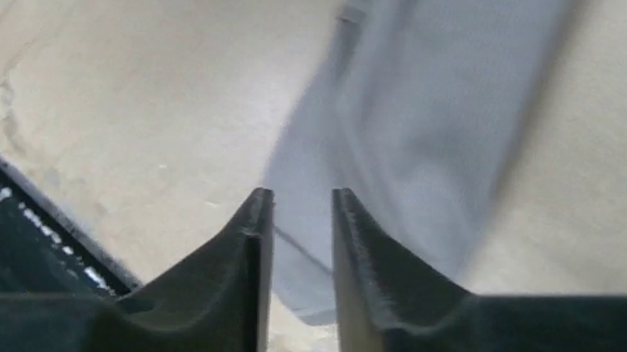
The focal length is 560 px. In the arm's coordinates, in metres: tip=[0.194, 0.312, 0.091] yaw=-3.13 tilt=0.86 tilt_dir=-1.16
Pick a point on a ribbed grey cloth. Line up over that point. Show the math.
Ribbed grey cloth: pixel (401, 132)
Going straight down, the gripper lands at: (390, 156)
Error right in the picture: about 0.004 m
Error up in the picture: about 0.010 m
Picture right, in the arm's axes = (cos(yaw), sin(yaw)) = (cos(-3.13), sin(-3.13)) = (-1.000, -0.012)
Picture up, in the arm's axes = (-sin(yaw), cos(yaw)) = (0.012, -1.000)
Move = error right * picture right + error up * picture up = 0.004 * (-1.000, -0.012) + 0.010 * (0.012, -1.000) = (-0.004, -0.010) m
Target = tip + move = (0.194, 0.312) + (-0.004, -0.010) = (0.190, 0.302) m
Length of the move = sqrt((-0.004)^2 + (-0.010)^2) = 0.011 m
Lined up to begin with (within 0.02 m)? 0.011 < 0.02, so yes
